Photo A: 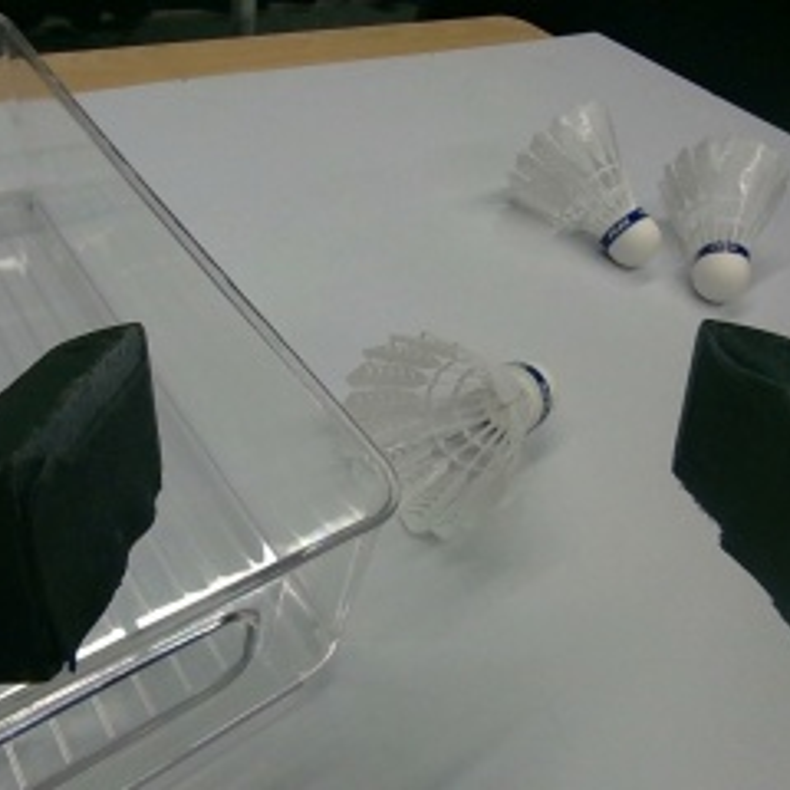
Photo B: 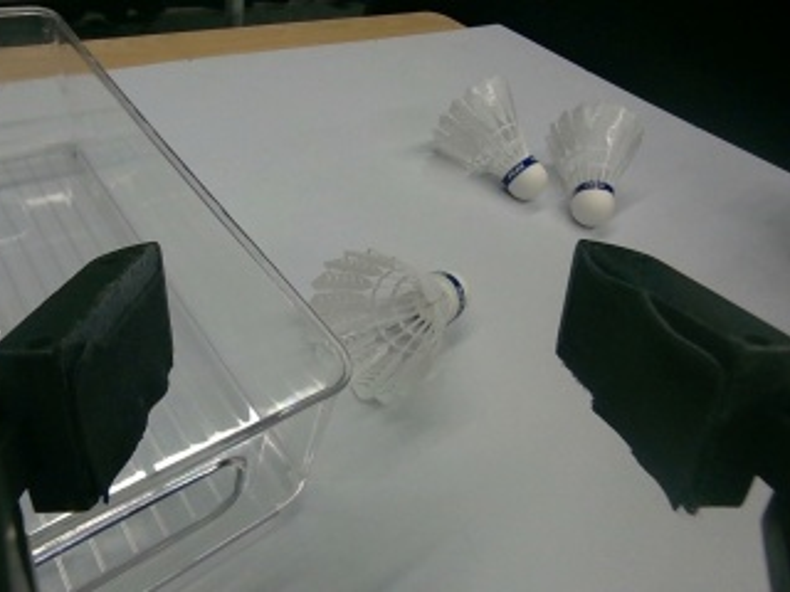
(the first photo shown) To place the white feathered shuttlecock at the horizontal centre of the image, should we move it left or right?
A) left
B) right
A) left
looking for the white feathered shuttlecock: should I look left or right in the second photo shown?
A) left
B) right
B) right
